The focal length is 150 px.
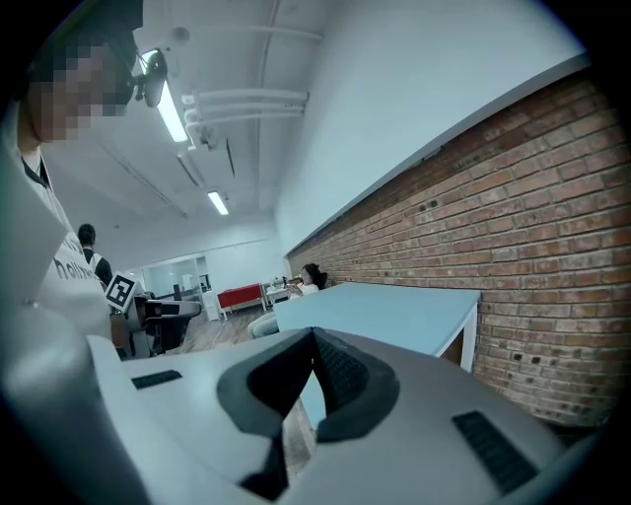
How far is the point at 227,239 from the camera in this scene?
166.61 inches

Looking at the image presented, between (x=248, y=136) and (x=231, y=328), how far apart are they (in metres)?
3.657

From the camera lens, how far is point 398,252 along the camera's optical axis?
89.6cm

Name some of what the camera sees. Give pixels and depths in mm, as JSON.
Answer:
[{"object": "table", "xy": [394, 315], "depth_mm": 579}]

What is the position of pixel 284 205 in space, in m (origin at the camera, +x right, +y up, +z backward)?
(-0.624, 1.028, -3.064)

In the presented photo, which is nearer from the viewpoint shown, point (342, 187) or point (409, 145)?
point (409, 145)

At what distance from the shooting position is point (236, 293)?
348.0cm

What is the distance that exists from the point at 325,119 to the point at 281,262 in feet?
13.305

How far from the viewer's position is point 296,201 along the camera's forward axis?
227.1 cm

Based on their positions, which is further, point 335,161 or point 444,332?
point 335,161

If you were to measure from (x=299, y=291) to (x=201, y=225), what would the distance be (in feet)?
13.838

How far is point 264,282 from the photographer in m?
4.429

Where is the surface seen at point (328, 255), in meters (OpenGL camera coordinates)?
(0.194, -0.029, -1.891)

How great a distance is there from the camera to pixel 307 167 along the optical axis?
1633mm

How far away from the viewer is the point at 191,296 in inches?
158.73

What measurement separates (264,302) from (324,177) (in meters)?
3.687

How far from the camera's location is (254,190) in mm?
3583
